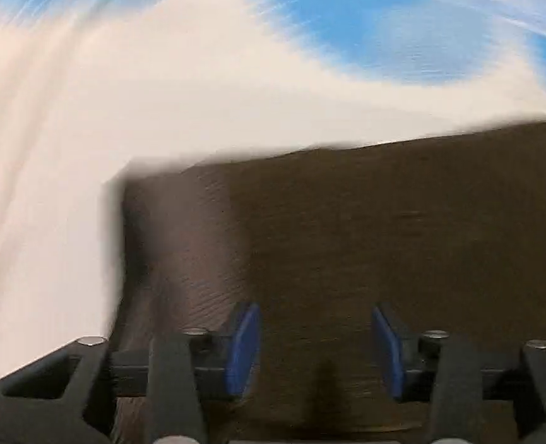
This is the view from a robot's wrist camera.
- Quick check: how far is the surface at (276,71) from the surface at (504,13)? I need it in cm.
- Best guess: 30.9 cm.
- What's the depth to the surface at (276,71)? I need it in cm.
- Looks like 36.2 cm.
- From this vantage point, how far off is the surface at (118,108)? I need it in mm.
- About 323 mm from the camera.
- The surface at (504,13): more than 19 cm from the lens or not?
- Yes.
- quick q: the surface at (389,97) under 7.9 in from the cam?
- No.
